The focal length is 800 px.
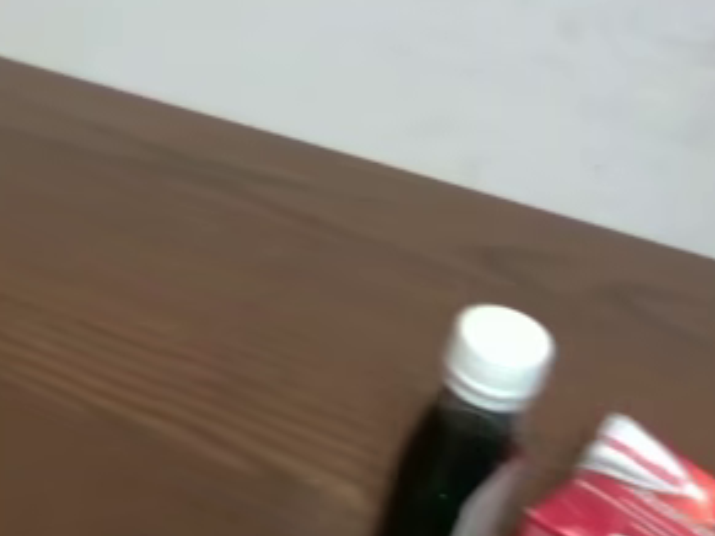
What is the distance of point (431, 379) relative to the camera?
1.342 ft

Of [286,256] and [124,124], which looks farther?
[124,124]

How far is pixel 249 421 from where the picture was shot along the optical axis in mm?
356

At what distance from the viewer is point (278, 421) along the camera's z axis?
0.359 metres

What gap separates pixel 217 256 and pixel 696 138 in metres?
0.341

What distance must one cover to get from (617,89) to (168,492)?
41.5 centimetres

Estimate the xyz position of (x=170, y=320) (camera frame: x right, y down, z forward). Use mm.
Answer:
(-96, 27, 407)

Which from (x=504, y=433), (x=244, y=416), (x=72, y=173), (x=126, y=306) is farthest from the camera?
(x=72, y=173)

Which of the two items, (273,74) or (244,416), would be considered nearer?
(244,416)

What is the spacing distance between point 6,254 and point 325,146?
27.9cm

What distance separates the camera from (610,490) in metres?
0.308

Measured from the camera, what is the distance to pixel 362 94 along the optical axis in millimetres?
606

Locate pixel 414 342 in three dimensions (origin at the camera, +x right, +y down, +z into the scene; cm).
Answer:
(3.0, 4.1, 43.4)

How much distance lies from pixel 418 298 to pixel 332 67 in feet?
0.719

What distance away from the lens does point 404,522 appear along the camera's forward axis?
0.273 metres

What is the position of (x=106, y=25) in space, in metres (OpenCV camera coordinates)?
(-0.200, -0.192, 0.632)

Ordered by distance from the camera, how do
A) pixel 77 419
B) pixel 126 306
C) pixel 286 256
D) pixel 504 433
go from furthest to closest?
pixel 286 256 > pixel 126 306 > pixel 77 419 > pixel 504 433

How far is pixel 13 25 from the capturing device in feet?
2.137

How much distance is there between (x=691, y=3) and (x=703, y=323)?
0.206 m

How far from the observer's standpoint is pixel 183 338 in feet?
1.303

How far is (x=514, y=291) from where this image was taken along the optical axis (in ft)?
1.652

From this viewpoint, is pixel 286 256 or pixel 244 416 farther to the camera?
pixel 286 256

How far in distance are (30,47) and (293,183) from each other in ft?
0.884
